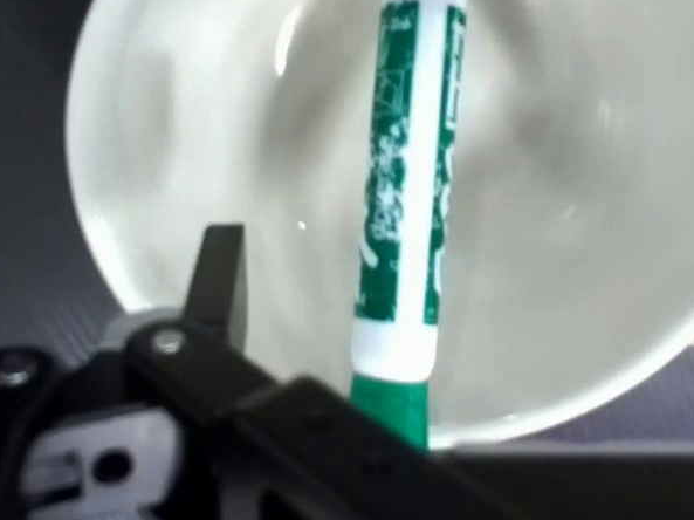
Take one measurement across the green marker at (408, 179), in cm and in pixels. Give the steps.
Real size ≈ 1.6 cm
Opposite edges: (368, 176), (450, 184)
Apparent size = √((450 − 368)² + (184 − 176)²) = 82 px
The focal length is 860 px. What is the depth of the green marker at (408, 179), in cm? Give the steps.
Depth = focal length × real size / apparent size = 860 × 1.6 / 82 = 16.8 cm
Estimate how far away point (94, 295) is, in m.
0.233
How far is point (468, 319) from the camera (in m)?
0.200
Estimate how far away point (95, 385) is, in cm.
11.4
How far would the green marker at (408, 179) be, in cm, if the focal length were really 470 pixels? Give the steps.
Depth = focal length × real size / apparent size = 470 × 1.6 / 82 = 9.2 cm
